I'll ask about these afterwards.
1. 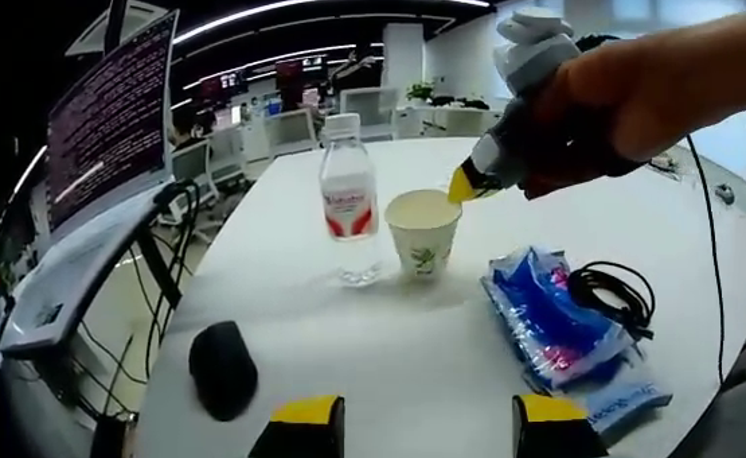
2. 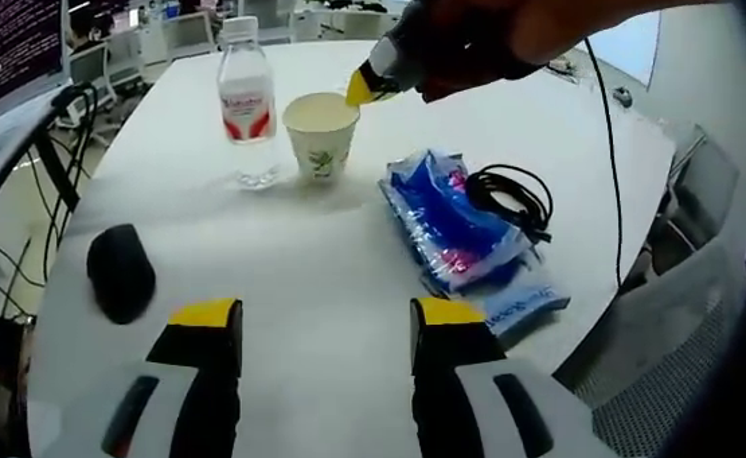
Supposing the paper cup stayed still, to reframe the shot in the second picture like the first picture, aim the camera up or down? up
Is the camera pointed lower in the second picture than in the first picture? yes
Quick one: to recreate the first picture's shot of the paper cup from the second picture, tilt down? no
